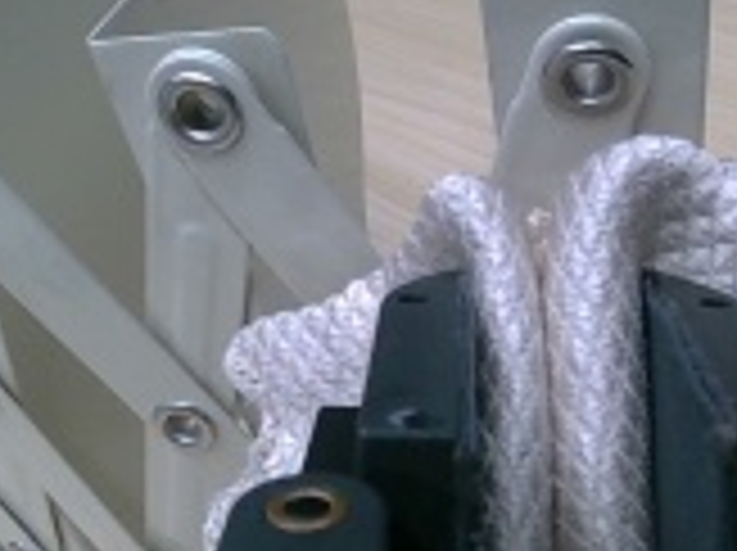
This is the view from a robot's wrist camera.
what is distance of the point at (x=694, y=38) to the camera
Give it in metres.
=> It's 0.087 m away.
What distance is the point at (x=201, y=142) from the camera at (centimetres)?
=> The point at (x=201, y=142) sits about 9.6 cm away.
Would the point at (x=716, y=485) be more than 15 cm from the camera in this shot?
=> nope
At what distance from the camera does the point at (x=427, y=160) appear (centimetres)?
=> The depth is 36.9 cm.
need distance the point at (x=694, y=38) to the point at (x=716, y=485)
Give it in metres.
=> The distance is about 0.042 m.
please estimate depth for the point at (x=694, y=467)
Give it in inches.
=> That's 2.9 in.
